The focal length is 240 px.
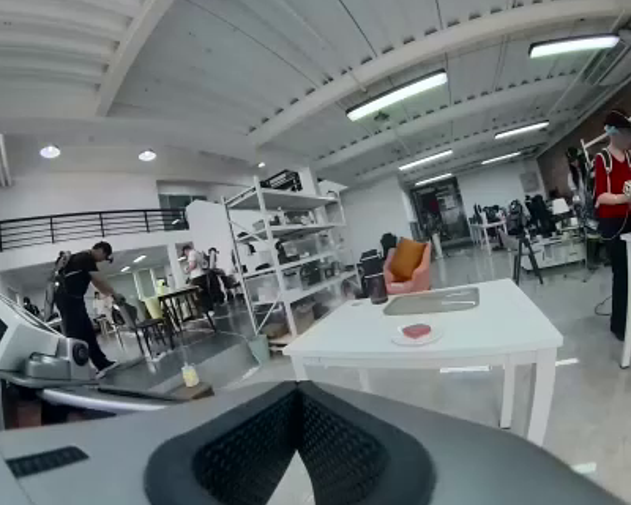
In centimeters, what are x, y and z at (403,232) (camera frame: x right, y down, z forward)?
(211.7, -48.4, 559.9)

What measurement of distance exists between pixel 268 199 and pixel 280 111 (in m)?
1.171

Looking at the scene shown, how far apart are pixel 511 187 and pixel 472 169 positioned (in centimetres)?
105.4

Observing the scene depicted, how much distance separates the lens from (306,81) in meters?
2.347

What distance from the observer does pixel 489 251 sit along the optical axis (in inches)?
198.85

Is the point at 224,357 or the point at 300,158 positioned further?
the point at 300,158

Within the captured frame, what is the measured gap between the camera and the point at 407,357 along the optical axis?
0.579m

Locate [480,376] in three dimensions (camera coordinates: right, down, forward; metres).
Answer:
(1.145, 0.835, 1.348)

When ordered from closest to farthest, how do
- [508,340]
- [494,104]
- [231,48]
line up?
[508,340] → [231,48] → [494,104]

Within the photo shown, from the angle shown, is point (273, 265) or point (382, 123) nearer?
point (273, 265)

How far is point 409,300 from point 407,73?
9.499ft

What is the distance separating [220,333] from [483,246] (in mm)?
6247

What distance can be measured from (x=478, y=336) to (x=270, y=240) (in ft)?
6.909

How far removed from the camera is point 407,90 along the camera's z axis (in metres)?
2.260

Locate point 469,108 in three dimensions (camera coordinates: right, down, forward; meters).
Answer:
(2.530, -2.361, 3.223)

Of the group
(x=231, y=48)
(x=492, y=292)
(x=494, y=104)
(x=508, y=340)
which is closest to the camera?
(x=508, y=340)

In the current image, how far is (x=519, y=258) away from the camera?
2.583 meters

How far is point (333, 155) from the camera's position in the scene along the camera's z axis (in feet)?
15.002

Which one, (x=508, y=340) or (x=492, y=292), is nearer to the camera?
(x=508, y=340)

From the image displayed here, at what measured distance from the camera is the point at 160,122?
207.1 centimetres

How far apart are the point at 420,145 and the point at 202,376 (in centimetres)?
588.4

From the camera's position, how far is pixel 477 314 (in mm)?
668

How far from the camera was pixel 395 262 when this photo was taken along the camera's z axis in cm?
304.5
